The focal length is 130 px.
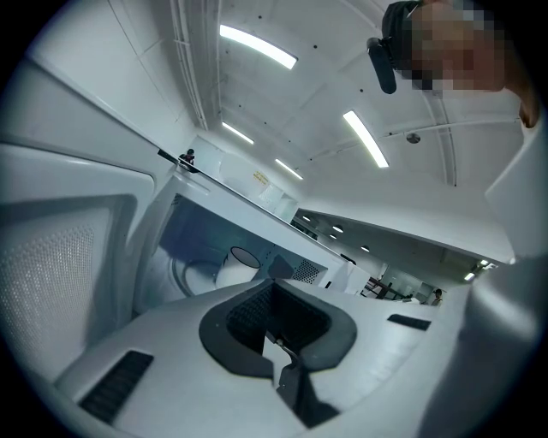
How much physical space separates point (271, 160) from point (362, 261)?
6292 mm

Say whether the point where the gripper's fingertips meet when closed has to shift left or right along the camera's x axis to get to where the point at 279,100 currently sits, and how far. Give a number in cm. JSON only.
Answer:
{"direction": "right", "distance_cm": 15.8}

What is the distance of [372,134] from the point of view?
1.441 m

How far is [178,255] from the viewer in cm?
26.7

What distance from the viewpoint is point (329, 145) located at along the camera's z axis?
11.127 feet

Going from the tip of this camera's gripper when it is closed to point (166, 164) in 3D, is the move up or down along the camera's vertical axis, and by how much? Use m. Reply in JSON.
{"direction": "up", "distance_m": 0.096}

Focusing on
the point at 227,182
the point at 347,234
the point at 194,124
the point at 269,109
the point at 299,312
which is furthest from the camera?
the point at 347,234

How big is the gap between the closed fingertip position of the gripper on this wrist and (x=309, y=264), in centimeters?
18.9

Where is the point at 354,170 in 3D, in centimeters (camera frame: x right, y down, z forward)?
(260.8, -149.3, 360.6)

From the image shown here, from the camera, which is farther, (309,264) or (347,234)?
(347,234)

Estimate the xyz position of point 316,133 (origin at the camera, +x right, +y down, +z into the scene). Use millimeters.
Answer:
(1229, -2408, 3208)

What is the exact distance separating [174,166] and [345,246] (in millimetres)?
6801

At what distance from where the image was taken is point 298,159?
495.5 centimetres

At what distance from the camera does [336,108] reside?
2.127 meters

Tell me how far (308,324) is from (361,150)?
3.964 meters

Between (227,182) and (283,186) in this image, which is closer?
(227,182)

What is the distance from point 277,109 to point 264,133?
1511 millimetres

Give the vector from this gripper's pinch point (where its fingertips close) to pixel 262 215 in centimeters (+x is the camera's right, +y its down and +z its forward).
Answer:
(-2.1, -5.6, 4.8)

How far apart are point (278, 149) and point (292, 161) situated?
0.767 metres

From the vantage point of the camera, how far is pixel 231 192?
138mm

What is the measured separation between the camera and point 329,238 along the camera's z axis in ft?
19.378

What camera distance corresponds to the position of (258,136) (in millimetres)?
4802

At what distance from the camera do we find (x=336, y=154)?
3.499m

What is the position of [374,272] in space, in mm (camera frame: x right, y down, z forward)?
(4948, 2705, 5089)

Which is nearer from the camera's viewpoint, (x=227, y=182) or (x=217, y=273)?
(x=227, y=182)

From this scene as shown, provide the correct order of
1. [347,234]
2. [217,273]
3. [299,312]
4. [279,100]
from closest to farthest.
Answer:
[299,312], [217,273], [279,100], [347,234]

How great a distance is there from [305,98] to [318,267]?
3569 millimetres
